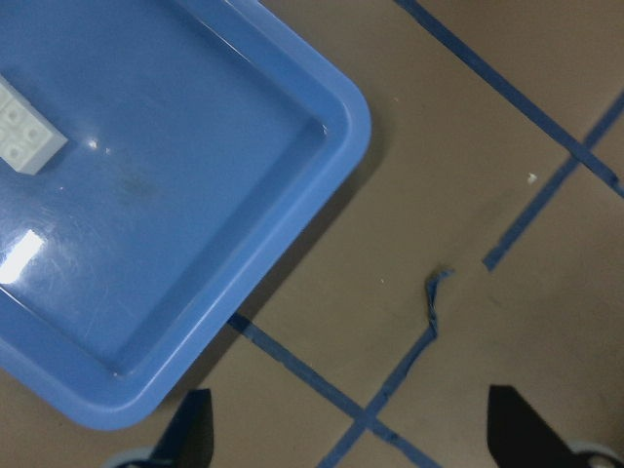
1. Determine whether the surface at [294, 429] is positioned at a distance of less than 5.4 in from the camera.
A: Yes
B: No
B
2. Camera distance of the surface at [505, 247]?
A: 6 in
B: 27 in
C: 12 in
C
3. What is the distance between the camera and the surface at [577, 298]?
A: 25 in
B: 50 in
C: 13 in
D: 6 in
C
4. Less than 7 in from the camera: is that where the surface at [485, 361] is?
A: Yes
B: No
B
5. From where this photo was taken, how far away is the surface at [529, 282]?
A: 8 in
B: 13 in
B
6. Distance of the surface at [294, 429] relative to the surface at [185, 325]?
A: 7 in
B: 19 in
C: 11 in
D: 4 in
D
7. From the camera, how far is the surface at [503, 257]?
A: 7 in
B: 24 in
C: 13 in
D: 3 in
C
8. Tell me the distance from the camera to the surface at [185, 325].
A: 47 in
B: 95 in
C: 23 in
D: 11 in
D
